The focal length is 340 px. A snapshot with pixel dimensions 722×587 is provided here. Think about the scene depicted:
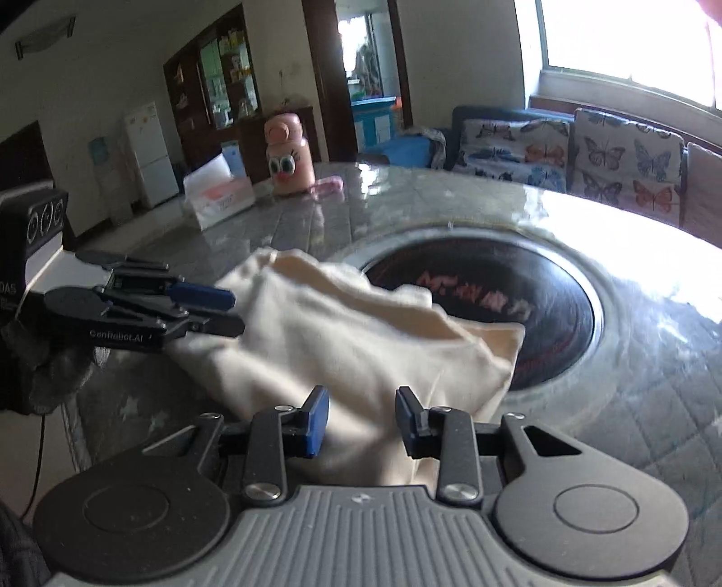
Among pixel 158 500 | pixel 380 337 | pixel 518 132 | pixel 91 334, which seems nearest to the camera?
pixel 158 500

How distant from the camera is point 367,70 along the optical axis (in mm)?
3341

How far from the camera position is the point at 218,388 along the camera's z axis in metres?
0.20

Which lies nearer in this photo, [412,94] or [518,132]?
[518,132]

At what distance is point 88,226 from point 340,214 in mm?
4907

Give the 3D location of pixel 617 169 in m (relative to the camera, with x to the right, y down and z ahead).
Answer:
(1.203, -0.673, 1.128)

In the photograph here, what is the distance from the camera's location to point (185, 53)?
9.912ft

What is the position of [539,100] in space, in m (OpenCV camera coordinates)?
(1.078, -1.287, 1.518)

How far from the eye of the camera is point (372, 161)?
1435 millimetres

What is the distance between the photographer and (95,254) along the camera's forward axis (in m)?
0.22

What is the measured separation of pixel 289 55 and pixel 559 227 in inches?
115.40

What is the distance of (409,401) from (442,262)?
25.5 cm

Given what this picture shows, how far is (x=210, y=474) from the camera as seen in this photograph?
0.07 meters

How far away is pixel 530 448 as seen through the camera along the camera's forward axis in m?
0.07

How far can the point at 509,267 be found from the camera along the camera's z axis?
1.045 ft

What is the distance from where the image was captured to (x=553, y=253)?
327 millimetres

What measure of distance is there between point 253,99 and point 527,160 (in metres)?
2.84

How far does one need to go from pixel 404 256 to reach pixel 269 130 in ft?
1.24

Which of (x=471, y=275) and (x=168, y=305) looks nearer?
(x=168, y=305)

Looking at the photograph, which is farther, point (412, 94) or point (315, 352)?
point (412, 94)

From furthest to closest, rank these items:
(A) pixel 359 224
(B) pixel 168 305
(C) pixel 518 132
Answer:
(C) pixel 518 132 → (A) pixel 359 224 → (B) pixel 168 305

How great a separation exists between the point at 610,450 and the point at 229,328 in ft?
0.88

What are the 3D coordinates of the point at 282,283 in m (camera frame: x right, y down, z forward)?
(-0.070, -0.026, 0.292)
